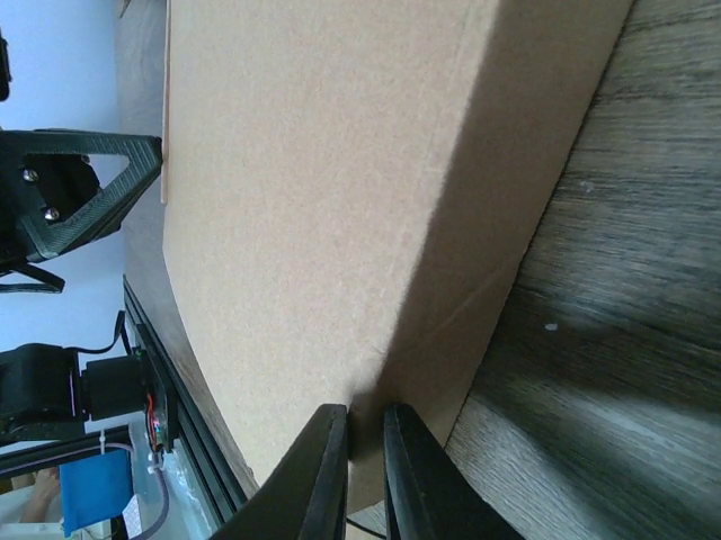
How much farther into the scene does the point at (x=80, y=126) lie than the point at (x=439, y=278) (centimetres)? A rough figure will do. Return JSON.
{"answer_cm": 58}
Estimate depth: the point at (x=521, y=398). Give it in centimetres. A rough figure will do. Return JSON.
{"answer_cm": 9}
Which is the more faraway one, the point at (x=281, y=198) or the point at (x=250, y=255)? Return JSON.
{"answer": "point at (x=250, y=255)"}
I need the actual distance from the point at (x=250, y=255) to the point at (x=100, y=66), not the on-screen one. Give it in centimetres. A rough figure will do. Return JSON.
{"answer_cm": 69}
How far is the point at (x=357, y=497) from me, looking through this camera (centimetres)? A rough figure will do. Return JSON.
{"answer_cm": 10}
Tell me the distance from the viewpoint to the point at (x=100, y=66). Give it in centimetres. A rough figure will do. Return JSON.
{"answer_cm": 65}
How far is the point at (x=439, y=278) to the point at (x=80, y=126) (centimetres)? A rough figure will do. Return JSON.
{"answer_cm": 75}
